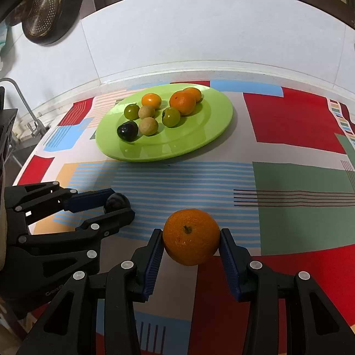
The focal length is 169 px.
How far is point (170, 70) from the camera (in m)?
0.298
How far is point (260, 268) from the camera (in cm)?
7.2
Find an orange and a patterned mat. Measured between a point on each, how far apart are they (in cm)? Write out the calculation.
Orange: pixel (190, 236), depth: about 10.0 cm
Patterned mat: pixel (298, 131), depth: about 21.8 cm
Difference across the image: about 20.9 cm
Depth difference = 21.8 - 10.0 = 11.8 cm
Total distance = sqrt(difference across the image^2 + depth difference^2) = sqrt(20.9^2 + 11.8^2) = 24.0 cm
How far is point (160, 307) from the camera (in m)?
0.114
